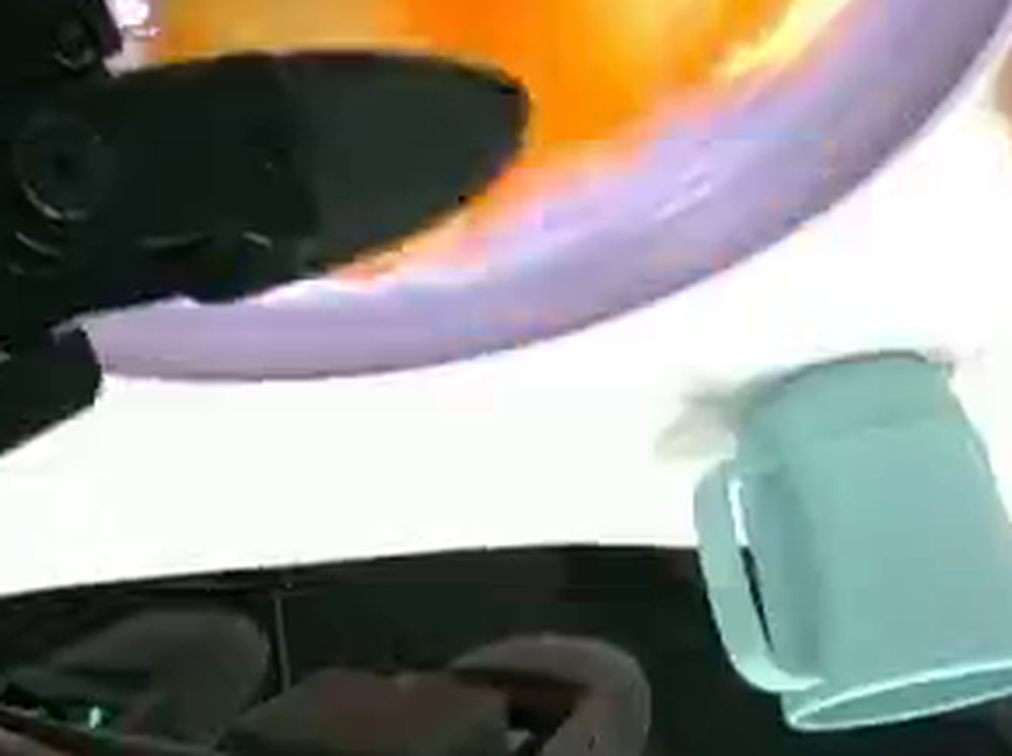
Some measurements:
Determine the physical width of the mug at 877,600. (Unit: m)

0.088 m, roughly.

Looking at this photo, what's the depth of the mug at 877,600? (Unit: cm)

About 37.8 cm from the camera.

